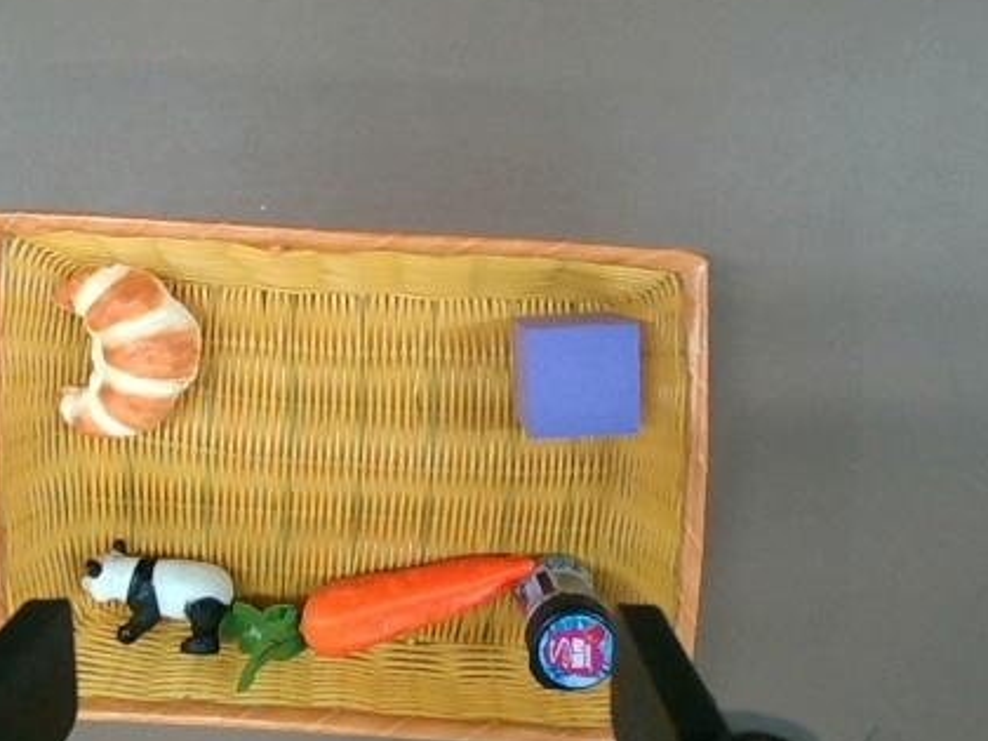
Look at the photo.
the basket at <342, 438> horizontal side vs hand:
Left.
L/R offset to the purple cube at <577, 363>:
Right: 0.104 m.
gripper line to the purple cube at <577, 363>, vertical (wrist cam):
Up: 0.008 m.
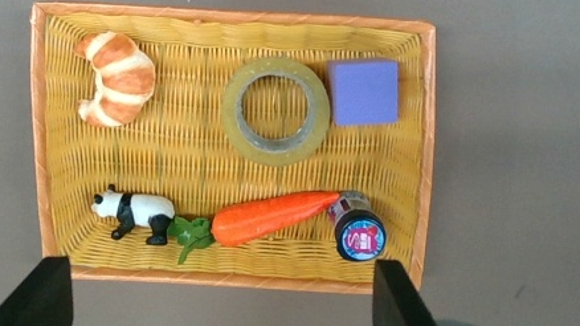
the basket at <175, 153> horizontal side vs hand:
Left.
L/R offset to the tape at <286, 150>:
Right: 0.042 m.
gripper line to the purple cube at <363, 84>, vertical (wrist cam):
Up: 0.044 m.
